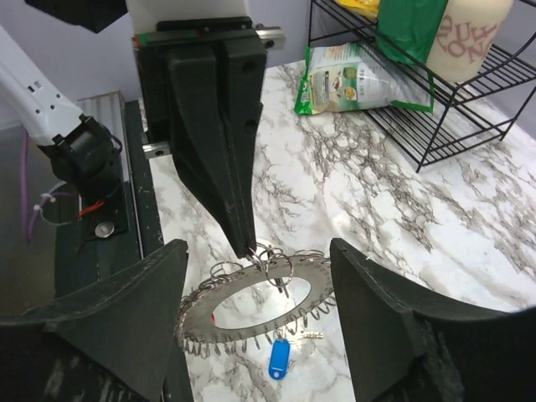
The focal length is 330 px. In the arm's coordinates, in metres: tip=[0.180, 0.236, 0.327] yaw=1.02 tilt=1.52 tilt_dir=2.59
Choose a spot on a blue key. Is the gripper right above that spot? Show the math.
Blue key: at (278, 368)
Where the gripper would land: (268, 375)
Error right in the image ≈ 0.012 m
Error up in the image ≈ 0.007 m
Image right, in the arm's axes = (cos(yaw), sin(yaw)) = (cos(1.02), sin(1.02)) = (0.523, 0.852)
Image up, in the arm's axes = (-sin(yaw), cos(yaw)) = (-0.852, 0.523)
Move = error right · image right + error up · image up = 0.012 · (0.523, 0.852) + 0.007 · (-0.852, 0.523) = (0.000, 0.014) m
Target = tip + move = (0.180, 0.236) + (0.000, 0.014) = (0.180, 0.250) m
Distance to move = √(0.000² + 0.014²) = 0.014 m
Lined up (within 0.02 m)? 0.014 < 0.02, so yes
